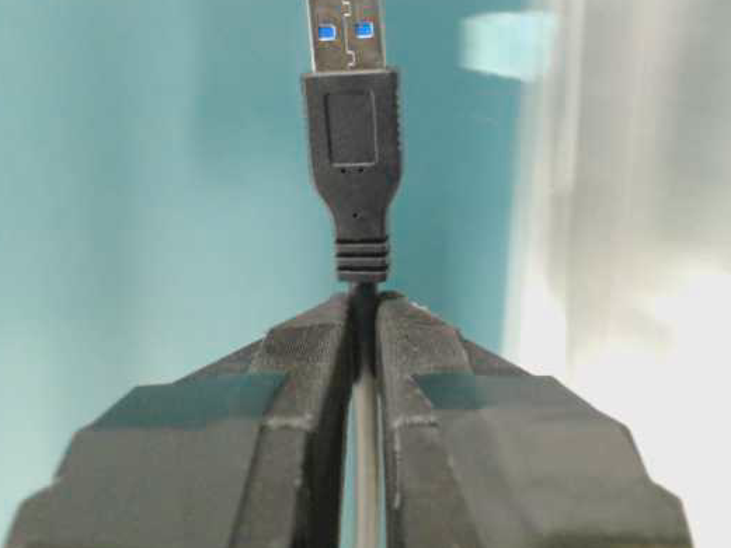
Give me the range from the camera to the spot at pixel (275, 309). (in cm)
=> Around 21.2 centimetres.
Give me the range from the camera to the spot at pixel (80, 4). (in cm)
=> Around 18.8 centimetres.
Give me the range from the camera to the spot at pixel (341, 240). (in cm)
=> Around 15.5 centimetres.
